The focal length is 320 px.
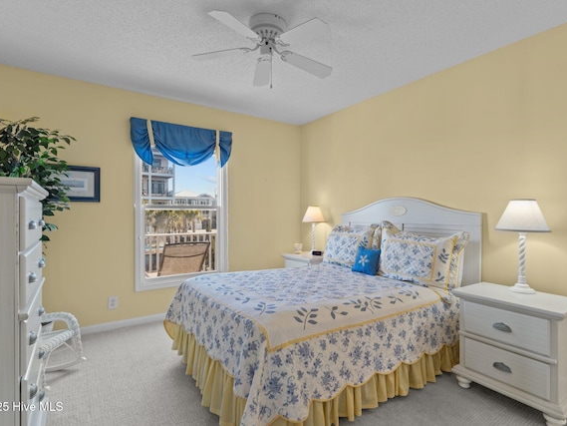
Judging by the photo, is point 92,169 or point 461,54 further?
point 92,169

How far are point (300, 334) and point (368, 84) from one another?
280 centimetres

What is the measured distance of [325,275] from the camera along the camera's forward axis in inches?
116

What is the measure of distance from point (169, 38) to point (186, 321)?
2.28 meters

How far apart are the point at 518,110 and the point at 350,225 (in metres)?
2.09

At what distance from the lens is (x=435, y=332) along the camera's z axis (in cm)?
244

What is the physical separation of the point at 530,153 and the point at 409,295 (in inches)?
59.8

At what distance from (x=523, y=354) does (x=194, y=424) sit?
214cm

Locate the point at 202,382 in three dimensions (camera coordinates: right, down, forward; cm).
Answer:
(-56, 118, 224)

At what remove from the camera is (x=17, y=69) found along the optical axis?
10.3 ft

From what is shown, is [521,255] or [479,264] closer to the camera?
[521,255]

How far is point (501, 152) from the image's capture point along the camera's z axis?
106 inches

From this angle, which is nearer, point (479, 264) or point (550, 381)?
point (550, 381)

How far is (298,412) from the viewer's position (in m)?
1.66

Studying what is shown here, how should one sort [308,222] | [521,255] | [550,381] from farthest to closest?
[308,222] > [521,255] > [550,381]

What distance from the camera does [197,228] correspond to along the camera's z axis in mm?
4267

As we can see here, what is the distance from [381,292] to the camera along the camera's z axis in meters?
2.38

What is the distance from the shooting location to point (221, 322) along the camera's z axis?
2.05m

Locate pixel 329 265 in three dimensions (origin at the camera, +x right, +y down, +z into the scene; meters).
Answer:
(0.51, 0.58, 3.49)

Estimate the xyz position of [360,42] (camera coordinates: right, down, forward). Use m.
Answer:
(0.63, -1.39, 2.59)

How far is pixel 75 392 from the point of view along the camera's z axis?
2348mm

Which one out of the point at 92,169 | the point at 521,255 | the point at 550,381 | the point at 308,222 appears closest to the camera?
the point at 550,381

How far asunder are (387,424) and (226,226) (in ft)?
9.98
